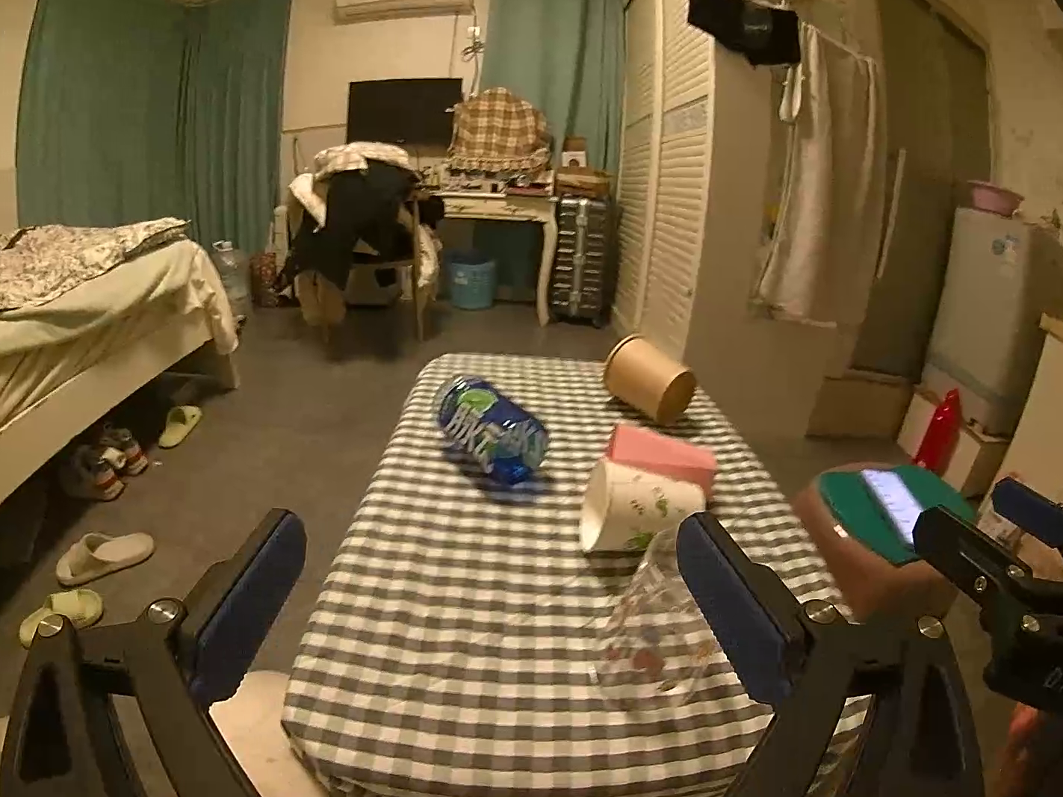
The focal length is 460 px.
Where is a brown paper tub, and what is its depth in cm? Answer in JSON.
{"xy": [642, 376], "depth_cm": 51.5}
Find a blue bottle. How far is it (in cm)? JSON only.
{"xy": [479, 420], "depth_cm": 40.1}
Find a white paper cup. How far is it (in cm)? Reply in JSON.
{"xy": [625, 505], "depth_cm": 30.3}
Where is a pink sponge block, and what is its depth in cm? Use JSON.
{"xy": [638, 447], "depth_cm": 36.9}
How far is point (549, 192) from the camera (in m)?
2.304
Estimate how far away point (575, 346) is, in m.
2.270
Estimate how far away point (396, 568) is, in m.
0.308
